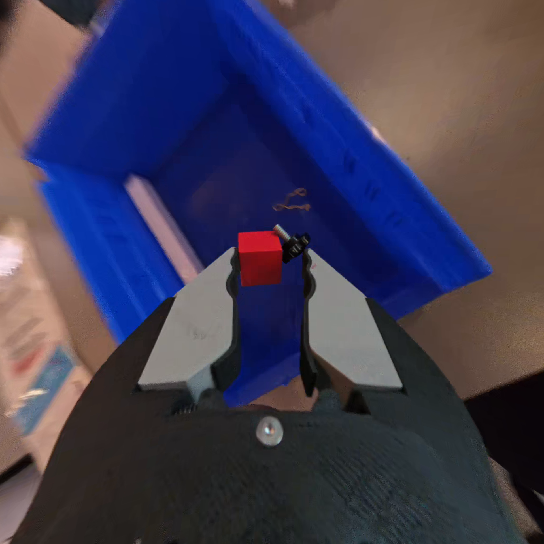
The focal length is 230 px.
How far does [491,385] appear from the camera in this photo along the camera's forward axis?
18.2 cm

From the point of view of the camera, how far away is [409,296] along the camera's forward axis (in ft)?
0.499

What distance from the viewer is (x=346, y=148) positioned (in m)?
0.138

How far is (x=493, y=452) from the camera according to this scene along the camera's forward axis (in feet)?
1.158

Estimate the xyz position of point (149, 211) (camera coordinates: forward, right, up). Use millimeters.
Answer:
(260, -140, 69)

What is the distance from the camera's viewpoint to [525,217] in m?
0.170

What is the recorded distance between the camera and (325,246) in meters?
0.216

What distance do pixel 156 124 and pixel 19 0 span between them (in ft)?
1.293

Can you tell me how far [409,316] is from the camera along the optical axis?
19.8 centimetres

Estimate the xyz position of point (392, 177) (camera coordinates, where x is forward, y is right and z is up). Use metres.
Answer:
(0.116, 0.061, 0.048)

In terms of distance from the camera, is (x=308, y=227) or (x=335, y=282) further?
(x=308, y=227)

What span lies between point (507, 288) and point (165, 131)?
349mm

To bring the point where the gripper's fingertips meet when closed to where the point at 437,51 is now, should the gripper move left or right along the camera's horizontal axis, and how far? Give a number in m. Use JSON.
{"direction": "right", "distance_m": 0.133}

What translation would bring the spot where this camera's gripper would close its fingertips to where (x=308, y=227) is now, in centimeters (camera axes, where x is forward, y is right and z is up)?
(6.8, 3.6, 2.8)

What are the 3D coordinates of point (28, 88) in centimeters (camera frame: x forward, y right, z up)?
(35.5, -37.9, 28.6)

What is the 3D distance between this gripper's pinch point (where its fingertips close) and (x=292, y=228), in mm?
81

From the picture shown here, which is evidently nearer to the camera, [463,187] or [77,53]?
[463,187]

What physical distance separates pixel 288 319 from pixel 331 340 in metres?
0.159

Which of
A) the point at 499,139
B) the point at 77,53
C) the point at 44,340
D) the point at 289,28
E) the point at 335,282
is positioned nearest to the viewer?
the point at 335,282

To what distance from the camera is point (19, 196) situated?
374 millimetres

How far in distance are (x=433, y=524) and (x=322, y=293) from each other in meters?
0.066

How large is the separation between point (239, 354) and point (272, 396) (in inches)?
7.71

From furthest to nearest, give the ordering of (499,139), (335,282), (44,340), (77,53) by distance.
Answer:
(44,340) > (77,53) > (499,139) > (335,282)

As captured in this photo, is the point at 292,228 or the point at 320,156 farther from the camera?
the point at 292,228

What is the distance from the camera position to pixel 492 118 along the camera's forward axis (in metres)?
0.173

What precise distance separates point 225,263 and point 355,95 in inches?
7.98

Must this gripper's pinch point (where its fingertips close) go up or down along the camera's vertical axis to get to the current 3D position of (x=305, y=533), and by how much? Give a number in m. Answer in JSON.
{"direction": "down", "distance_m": 0.058}
